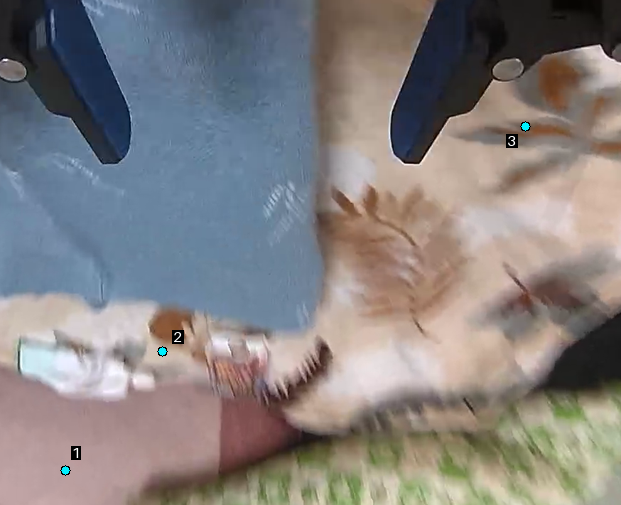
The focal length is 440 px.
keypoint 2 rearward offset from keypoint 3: 19.8 centimetres.
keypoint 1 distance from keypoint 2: 22.5 centimetres.
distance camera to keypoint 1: 44.1 centimetres.
